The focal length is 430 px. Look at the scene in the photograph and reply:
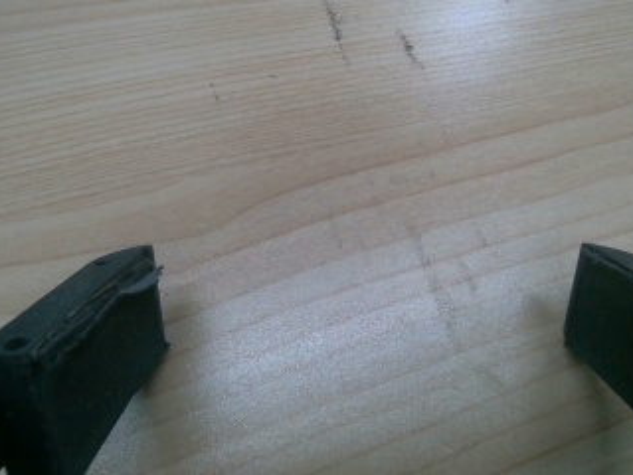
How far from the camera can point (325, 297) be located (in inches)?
4.04

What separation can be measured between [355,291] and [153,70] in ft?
0.314

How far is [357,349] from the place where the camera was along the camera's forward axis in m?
0.097

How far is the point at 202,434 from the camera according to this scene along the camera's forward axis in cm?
9.0

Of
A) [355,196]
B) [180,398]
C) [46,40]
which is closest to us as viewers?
[180,398]

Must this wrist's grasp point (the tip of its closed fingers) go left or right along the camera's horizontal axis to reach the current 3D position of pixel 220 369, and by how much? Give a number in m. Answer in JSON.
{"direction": "left", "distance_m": 0.032}

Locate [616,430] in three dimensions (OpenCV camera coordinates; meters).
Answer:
(0.063, 0.041, 0.090)

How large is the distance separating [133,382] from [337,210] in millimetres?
62

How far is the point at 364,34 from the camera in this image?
142 mm

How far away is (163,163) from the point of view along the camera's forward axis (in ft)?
0.393

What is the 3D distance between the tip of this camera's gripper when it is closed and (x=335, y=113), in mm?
47

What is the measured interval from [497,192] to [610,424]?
0.059 meters

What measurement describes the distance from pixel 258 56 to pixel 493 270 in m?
0.097

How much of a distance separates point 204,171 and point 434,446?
88 mm

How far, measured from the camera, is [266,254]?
108mm

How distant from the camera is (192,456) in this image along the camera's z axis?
0.088 metres

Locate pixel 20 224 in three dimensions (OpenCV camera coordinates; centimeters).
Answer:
(-7.7, -0.3, 11.2)

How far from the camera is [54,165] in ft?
0.393

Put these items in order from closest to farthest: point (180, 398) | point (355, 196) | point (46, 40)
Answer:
1. point (180, 398)
2. point (355, 196)
3. point (46, 40)

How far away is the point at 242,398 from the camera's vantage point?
9.3 cm

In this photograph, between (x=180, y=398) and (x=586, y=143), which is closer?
(x=180, y=398)

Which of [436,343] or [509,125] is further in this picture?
[509,125]

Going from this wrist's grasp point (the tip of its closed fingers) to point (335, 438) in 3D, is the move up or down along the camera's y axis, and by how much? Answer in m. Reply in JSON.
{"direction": "down", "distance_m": 0.034}

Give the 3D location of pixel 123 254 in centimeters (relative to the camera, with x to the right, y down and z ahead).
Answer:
(-3.6, 0.3, 8.1)

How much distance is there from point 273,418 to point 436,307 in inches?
1.75

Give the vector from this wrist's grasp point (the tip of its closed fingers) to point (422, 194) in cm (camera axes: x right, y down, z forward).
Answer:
(1.8, -1.9, 0.2)
